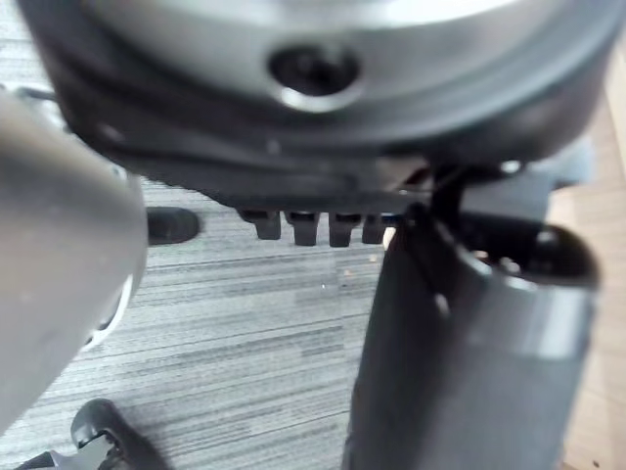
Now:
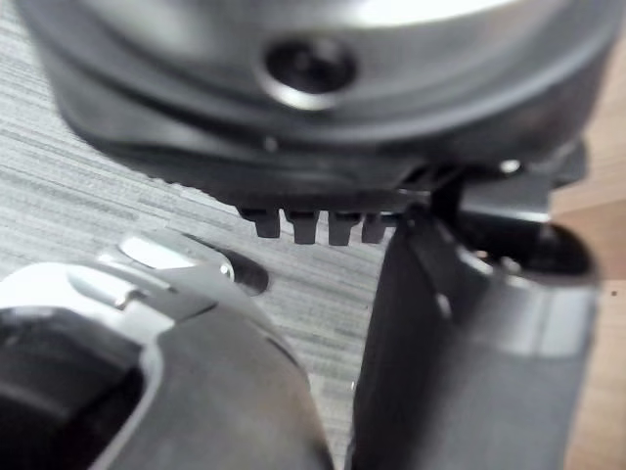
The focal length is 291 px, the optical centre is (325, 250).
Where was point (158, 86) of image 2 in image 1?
moved
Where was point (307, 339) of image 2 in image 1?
[262, 283]
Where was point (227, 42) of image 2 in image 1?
moved
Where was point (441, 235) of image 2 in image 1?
on the gripper
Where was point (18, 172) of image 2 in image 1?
out of view
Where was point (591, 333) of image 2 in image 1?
on the gripper
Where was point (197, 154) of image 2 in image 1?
on the gripper
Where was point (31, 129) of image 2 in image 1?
out of view
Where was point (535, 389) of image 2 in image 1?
moved
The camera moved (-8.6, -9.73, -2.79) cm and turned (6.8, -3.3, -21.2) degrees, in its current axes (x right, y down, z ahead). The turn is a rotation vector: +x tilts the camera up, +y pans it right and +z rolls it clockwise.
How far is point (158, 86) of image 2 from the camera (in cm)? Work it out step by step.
Same point in image 1: it moved, so can't triangulate
Depth ≈ 4.7 cm
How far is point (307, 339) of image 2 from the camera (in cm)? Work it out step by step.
Same point in image 1: (262, 283)
Lens distortion: small
With the camera's turn undone = (262, 283) rotated by (-6.8, 3.3, 21.2) degrees = (264, 295)
Shift in y = 295 - 339 = -44 px
Pixels from centre = 295 - 250 = 45 px
Depth = (focal length * move down - pixels from centre * move ahead) / shift = (291 * (-9.73) - 45 * (-2.79)) / (-44) = (-2831.43 - (-125.55)) / (-44) = -2705.88 / (-44) = 61.5 cm
